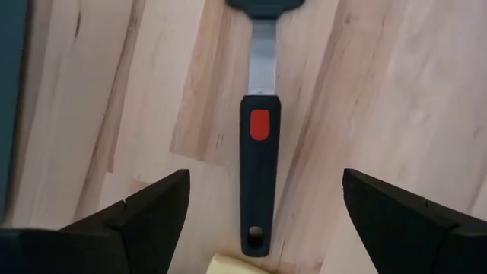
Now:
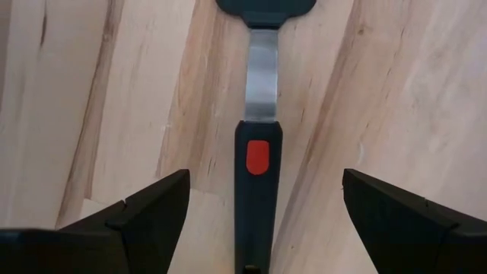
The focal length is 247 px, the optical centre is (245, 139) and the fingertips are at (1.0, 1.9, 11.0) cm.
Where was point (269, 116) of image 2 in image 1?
[270, 90]
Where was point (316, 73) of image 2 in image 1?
[310, 55]
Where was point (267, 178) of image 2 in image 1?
[268, 143]
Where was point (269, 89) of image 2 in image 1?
[269, 67]
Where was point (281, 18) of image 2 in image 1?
[279, 10]
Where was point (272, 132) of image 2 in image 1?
[272, 103]
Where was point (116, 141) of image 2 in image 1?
[136, 119]
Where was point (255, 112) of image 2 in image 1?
[257, 86]
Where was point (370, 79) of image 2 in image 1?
[357, 61]
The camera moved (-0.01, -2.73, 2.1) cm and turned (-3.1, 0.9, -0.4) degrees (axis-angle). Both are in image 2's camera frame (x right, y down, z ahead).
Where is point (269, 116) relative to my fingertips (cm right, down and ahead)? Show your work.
In image 1: (270, 90)
Lens distortion: small
Without the rotation = (270, 90) rotated by (3.1, -0.9, 0.4) degrees = (267, 76)
Parallax in y = 76 - 116 = -40 px
Pixels from centre = 76 - 139 = -63 px
Depth = (focal length * move down - pixels from centre * move ahead) / parallax = (247 * (-2.73) - (-63) * 2.1) / (-40) = (-674.31 - (-132.3)) / (-40) = -542.01 / (-40) = 13.6 cm
Right of the camera = (x - centre x) * depth / focal length = (269 - 245) * 13.6 / 247 = 1.3 cm
Down from the camera = (y - centre y) * depth / focal length = (116 - 139) * 13.6 / 247 = -1.3 cm
Offset = (right, down, depth) - fingertips = (1.3, -1.3, 13.6) - (1.0, 1.9, 11.0) = (0.3, -3.2, 2.6) cm
Between the fingers? no
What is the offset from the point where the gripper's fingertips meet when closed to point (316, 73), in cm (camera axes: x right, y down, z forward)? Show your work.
In image 1: (310, 55)
Lens distortion: small
Without the rotation = (310, 55) rotated by (3.1, -0.9, 0.4) degrees = (308, 41)
Parallax in y = 41 - 73 = -32 px
Pixels from centre = 41 - 139 = -98 px
Depth = (focal length * move down - pixels from centre * move ahead) / parallax = (247 * (-2.73) - (-98) * 2.1) / (-32) = (-674.31 - (-205.8)) / (-32) = -468.51 / (-32) = 14.6 cm
Right of the camera = (x - centre x) * depth / focal length = (316 - 245) * 14.6 / 247 = 4.2 cm
Down from the camera = (y - centre y) * depth / focal length = (73 - 139) * 14.6 / 247 = -3.9 cm
Offset = (right, down, depth) - fingertips = (4.2, -3.9, 14.6) - (1.0, 1.9, 11.0) = (3.2, -5.8, 3.6) cm
Between the fingers? no
